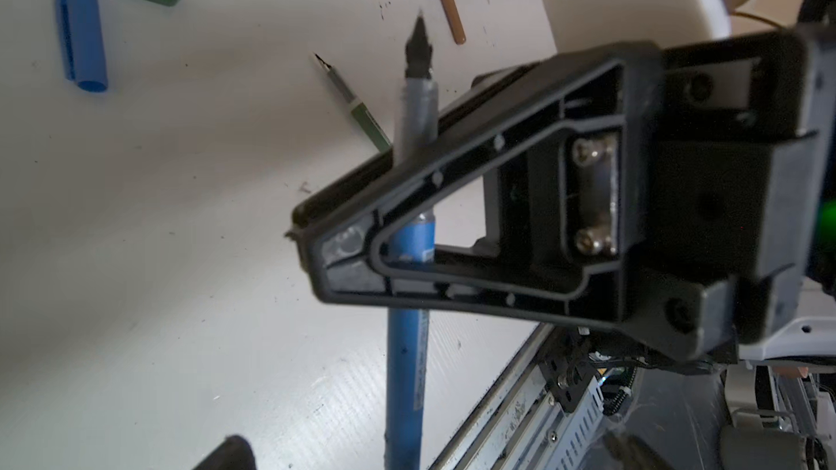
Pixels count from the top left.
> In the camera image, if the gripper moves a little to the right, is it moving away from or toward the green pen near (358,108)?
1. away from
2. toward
1
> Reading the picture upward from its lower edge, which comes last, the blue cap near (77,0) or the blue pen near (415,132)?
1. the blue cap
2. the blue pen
1
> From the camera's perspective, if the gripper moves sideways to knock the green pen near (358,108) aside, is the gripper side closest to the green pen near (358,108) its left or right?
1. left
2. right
1
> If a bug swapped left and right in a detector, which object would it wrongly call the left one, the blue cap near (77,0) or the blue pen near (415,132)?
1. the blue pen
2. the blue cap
1
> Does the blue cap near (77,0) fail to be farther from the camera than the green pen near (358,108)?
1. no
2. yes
2
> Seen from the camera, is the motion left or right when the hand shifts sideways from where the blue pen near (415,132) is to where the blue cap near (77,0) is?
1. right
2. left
2
